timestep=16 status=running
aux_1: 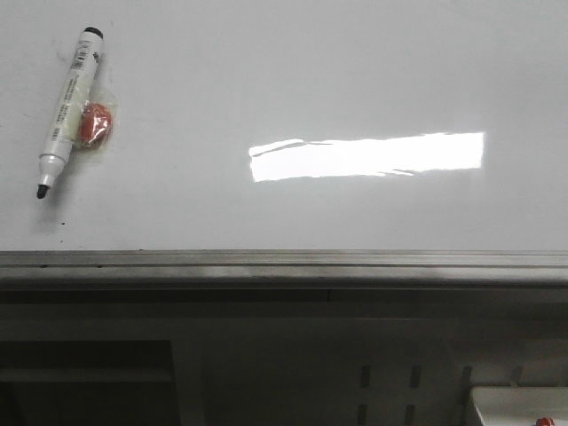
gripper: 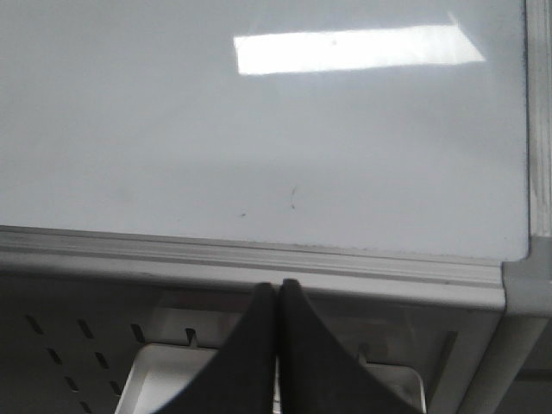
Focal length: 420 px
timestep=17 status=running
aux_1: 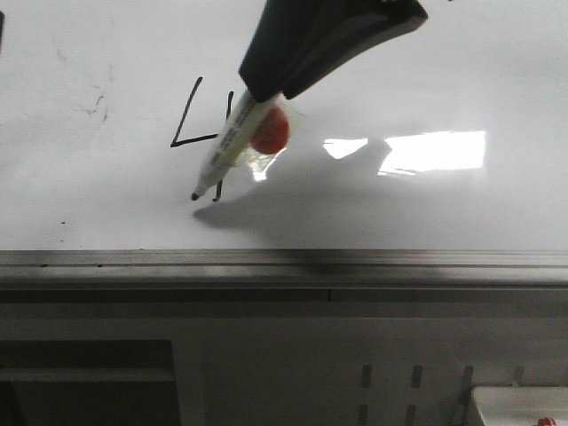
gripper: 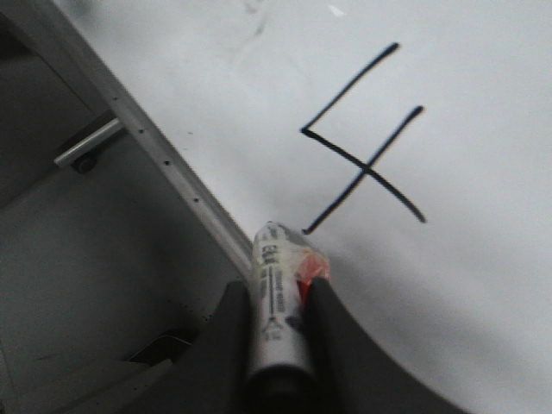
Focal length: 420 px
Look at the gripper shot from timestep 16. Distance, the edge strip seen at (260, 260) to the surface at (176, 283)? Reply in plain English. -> approx 0.038m
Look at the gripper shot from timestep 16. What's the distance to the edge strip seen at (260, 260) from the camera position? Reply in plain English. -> The depth is 0.181m.
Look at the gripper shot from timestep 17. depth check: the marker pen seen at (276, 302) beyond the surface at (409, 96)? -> Nope.
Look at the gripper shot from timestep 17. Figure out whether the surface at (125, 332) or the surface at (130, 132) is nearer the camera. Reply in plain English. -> That would be the surface at (130, 132).
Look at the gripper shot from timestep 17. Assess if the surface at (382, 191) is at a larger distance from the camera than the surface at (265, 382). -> Yep.
